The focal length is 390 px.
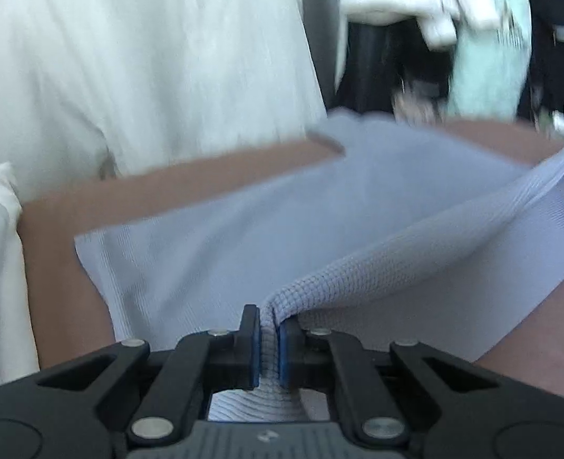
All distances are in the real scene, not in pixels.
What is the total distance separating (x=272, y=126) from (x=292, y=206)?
37.3cm

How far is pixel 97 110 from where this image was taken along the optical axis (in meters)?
0.601

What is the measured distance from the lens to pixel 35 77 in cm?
53.3

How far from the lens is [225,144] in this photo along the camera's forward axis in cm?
75.3

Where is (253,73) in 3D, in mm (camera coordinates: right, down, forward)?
(-52, -302, 723)

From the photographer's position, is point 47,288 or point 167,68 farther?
point 167,68

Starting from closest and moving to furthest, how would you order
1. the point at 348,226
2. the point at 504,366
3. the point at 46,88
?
the point at 504,366 → the point at 348,226 → the point at 46,88

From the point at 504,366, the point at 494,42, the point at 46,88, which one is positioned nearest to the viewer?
the point at 504,366

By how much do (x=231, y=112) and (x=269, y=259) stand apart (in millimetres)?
443

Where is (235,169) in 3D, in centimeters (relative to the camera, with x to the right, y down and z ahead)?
(-6.3, -8.1, 52.8)

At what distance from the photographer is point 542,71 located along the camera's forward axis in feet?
4.111

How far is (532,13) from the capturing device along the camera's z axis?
1.053 metres

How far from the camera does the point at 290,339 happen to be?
4.34 inches

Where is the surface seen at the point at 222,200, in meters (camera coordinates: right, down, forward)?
(-0.070, -0.034, 0.460)

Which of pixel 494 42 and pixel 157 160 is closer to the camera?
pixel 157 160

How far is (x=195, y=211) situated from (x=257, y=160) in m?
0.149

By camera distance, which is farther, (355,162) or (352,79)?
(352,79)

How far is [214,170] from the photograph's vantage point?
0.522m

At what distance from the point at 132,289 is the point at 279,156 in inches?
12.16

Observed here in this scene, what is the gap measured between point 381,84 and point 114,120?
26.10 inches

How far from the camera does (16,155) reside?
1.895 ft

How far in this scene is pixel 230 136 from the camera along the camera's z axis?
75.2 cm
